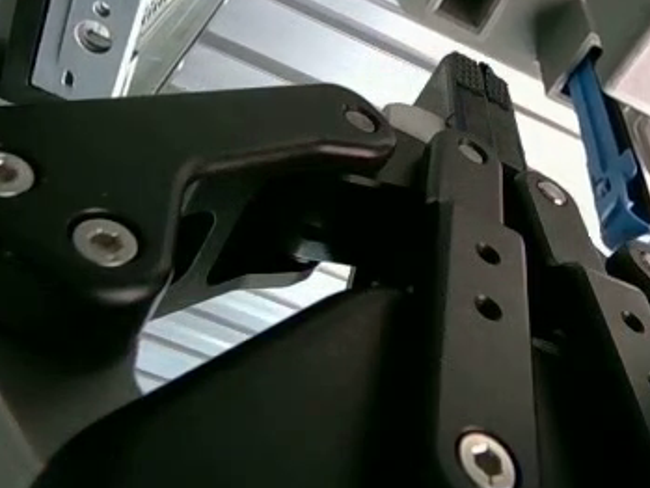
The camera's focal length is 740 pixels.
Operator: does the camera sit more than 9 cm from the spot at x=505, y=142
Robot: yes
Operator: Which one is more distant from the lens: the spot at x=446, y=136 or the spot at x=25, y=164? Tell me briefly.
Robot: The spot at x=446, y=136 is deeper.
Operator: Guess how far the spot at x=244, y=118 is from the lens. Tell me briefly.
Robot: Roughly 10.1 cm from the viewpoint.
